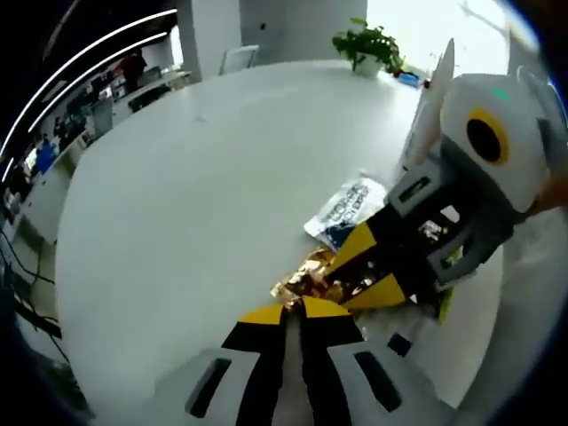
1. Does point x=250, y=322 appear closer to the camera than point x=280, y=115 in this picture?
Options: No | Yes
Yes
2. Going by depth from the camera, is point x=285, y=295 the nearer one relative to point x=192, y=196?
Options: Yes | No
Yes
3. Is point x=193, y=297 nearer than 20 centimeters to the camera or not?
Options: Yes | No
Yes
